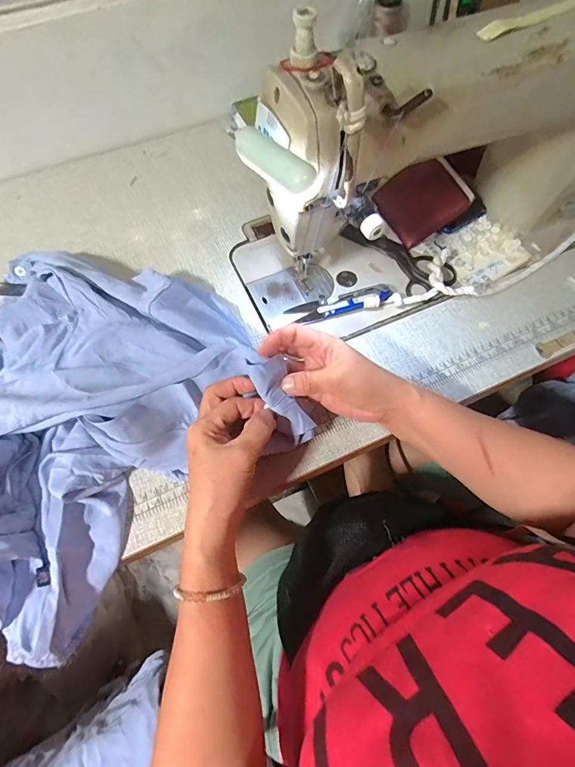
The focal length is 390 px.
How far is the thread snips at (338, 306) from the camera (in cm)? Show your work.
Edges: (297, 319), (392, 296)
True size ≈ 11.3 cm
Apparent size = √((392 − 297)² + (319 − 296)²) = 98 px
Depth = focal length × true size ÷ apparent size = 390 × 11.3 ÷ 98 = 45.0 cm
